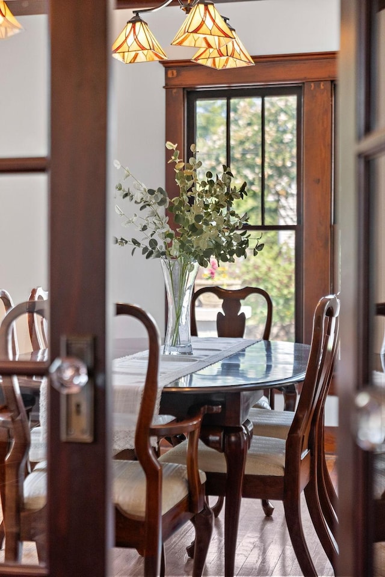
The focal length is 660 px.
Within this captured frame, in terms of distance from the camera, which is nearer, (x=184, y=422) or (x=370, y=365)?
(x=370, y=365)

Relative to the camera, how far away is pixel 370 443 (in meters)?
0.98

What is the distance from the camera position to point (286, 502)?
235cm

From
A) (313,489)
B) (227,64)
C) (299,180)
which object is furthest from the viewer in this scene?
(299,180)

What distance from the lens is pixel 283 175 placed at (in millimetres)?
4555

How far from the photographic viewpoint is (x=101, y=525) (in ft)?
3.63

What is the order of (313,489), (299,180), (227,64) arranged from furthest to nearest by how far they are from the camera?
1. (299,180)
2. (227,64)
3. (313,489)

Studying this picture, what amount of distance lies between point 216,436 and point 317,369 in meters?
0.42

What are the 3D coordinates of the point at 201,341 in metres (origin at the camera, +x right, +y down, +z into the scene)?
(0.04, 0.27, 3.35)

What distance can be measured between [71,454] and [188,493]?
1.17 meters

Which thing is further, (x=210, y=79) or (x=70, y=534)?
(x=210, y=79)

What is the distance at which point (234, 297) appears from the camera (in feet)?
12.1

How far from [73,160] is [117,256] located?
3.64 m

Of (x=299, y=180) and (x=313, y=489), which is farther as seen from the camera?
(x=299, y=180)

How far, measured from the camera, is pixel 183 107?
4.60 m

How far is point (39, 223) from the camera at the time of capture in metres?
1.12

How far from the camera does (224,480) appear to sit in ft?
7.81

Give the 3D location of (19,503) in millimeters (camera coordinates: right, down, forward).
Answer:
(-309, 385, 1177)

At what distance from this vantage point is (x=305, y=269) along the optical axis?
4430 millimetres

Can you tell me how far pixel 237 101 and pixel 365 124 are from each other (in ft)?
12.1

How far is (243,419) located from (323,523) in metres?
0.59

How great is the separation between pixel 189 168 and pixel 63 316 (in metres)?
1.91

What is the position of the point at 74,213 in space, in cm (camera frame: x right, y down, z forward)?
(-20, -13, 110)
